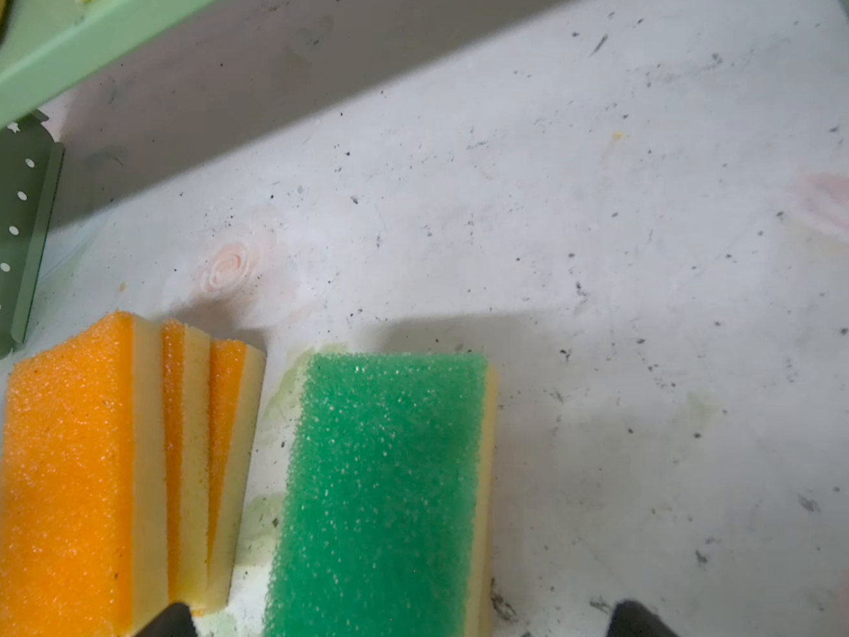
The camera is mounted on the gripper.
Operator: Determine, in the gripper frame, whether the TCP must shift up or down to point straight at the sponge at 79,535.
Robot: Down.
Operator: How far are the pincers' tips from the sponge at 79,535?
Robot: Approximately 13 centimetres.
